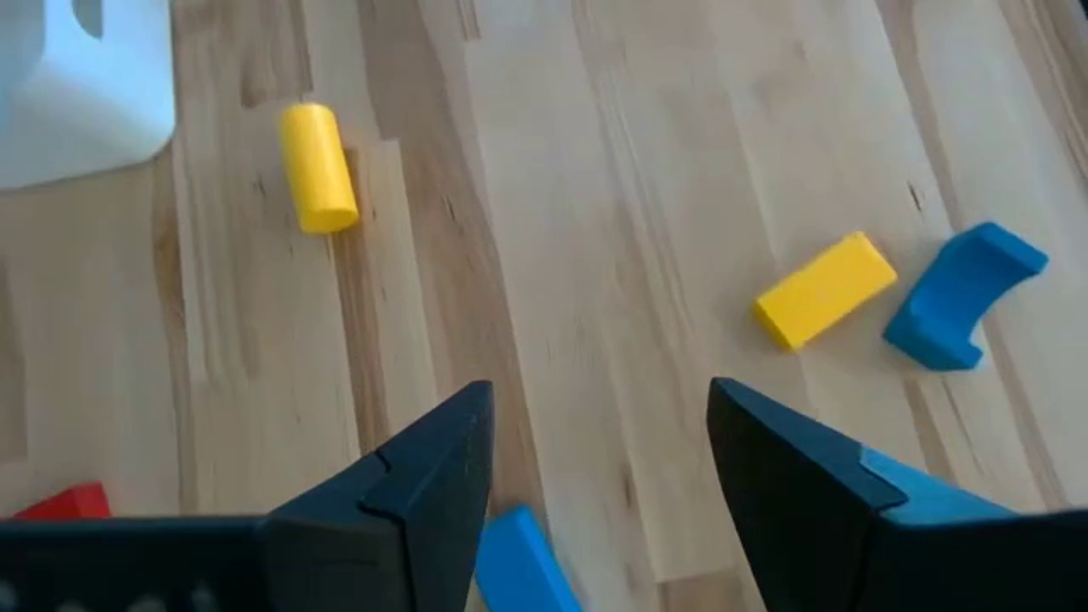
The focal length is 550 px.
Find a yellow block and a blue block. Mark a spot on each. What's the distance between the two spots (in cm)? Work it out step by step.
Yellow block: at (847, 274), depth ≈ 25.8 cm
Blue block: at (988, 260), depth ≈ 24.6 cm
Gap across the image ≈ 5.8 cm
Depth gap = 25.8 − 24.6 = 1.2 cm
Straight-line distance = √(gap across the image² + depth gap²) = √(5.8² + 1.2²) = 5.9 cm
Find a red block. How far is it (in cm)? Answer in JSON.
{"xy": [80, 502], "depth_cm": 27.6}
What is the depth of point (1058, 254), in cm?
26.5
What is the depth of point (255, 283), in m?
0.30
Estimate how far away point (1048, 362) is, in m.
0.26
